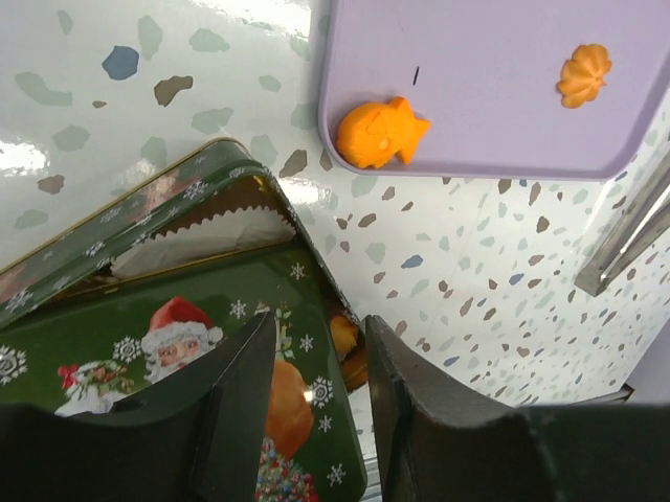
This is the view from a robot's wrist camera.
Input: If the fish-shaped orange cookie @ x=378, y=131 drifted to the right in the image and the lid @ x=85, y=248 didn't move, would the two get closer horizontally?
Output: no
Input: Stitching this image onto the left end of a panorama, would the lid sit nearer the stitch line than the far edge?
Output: no
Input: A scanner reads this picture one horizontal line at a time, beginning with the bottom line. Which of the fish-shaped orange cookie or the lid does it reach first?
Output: the lid
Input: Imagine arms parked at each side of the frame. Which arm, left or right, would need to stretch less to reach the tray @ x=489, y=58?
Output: right
